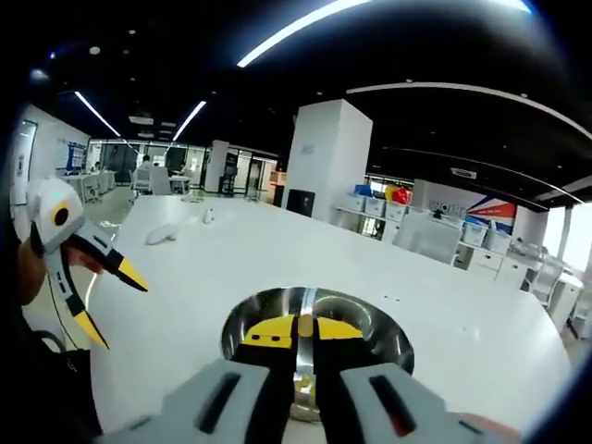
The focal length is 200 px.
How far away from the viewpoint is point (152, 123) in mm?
4251

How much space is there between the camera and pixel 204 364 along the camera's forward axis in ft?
0.58

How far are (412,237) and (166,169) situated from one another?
2672mm

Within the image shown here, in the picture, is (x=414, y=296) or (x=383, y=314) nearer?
(x=383, y=314)

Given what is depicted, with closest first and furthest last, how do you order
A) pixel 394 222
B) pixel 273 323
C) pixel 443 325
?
pixel 273 323 → pixel 443 325 → pixel 394 222

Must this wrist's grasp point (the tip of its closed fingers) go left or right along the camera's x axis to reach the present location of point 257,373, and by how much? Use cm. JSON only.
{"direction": "left", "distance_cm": 2.7}

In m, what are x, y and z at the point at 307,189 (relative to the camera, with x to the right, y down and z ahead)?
(0.039, -0.560, 3.217)

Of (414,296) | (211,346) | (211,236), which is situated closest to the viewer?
(211,346)

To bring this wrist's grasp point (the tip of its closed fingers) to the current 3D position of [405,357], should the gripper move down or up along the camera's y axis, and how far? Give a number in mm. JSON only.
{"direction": "down", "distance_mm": 84}

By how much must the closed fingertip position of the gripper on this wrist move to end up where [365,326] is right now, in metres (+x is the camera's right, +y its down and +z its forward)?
(0.063, 0.073, 0.080)

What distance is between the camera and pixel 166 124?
4.51 meters

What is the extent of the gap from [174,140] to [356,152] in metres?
6.17

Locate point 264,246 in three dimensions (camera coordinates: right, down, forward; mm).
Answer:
(-144, 83, 670)

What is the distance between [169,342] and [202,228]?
24.27 inches

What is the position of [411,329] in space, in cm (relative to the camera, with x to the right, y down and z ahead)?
(21.6, 21.8, 31.1)

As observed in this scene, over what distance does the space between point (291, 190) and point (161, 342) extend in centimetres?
299.1

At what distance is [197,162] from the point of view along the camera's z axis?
592.3 cm

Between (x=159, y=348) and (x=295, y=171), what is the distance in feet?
11.25

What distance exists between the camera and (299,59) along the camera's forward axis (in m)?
2.03

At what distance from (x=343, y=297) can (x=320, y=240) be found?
0.64 metres

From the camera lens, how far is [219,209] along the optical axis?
1168mm

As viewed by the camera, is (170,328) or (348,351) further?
(170,328)

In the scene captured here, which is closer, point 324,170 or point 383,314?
point 383,314

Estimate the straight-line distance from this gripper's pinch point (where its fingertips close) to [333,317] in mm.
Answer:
138

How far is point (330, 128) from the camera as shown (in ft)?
9.53

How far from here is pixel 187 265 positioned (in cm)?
41.5

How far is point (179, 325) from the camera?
9.06 inches
